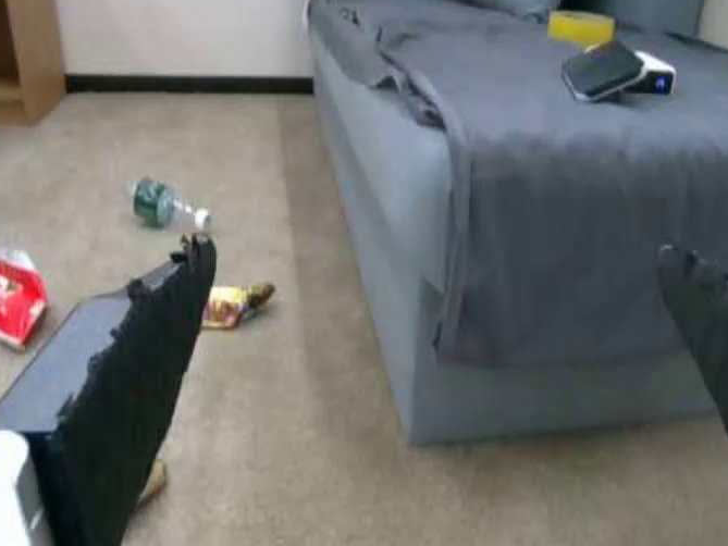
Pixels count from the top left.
The spot at 333,364 lies at roughly 0.767 metres from the camera.
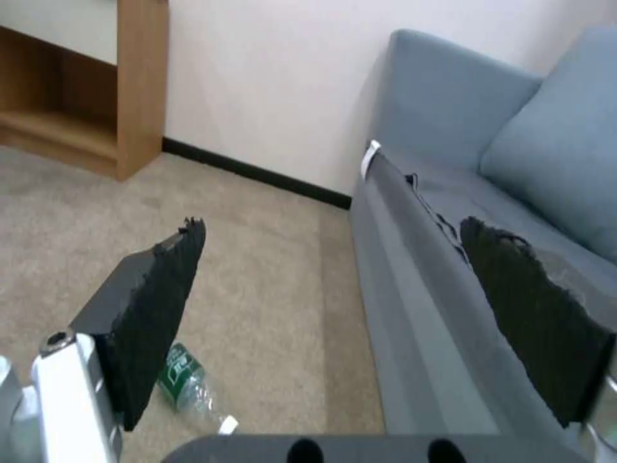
The spot at 284,220 lies at roughly 1.152 metres from the camera.
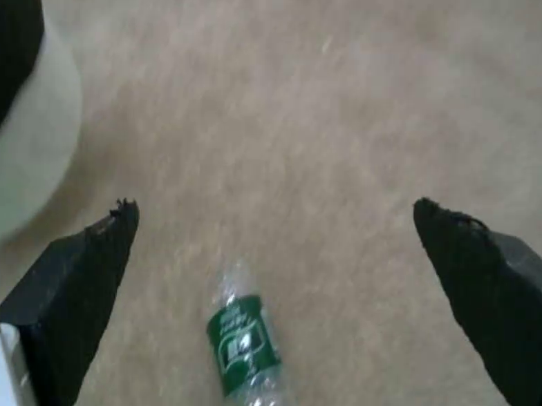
The bottle near 244,348 lies at roughly 0.285 metres from the camera.
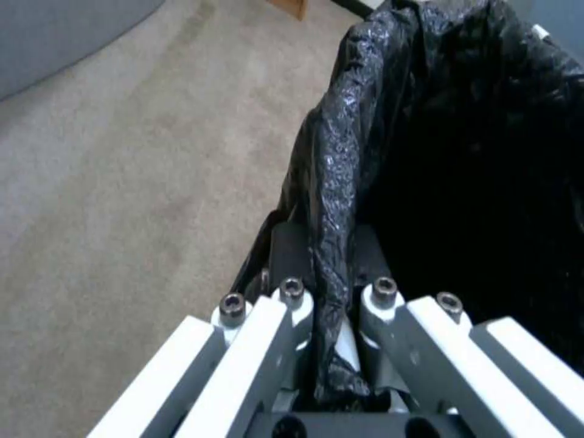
The spot at 165,265 lies at roughly 0.461 metres from the camera.
